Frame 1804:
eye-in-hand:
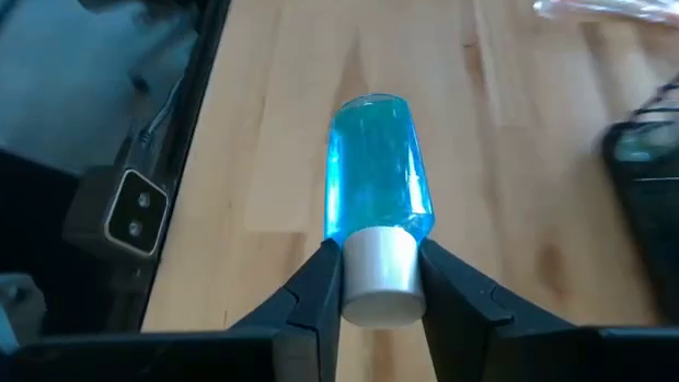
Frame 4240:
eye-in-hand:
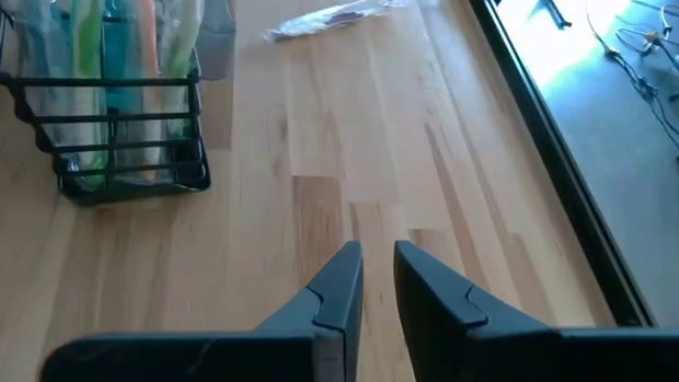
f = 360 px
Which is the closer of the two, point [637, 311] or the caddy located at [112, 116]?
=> The caddy located at [112, 116].
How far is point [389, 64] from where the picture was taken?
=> Roughly 14.7 inches.
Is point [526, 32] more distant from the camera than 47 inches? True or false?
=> True.
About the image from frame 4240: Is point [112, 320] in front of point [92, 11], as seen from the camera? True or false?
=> False.
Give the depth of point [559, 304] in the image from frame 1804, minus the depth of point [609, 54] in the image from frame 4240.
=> -99.0 inches.
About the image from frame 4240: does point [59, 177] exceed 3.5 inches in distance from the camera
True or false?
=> True.
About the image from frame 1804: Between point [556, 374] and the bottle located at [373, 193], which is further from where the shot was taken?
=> The bottle located at [373, 193].
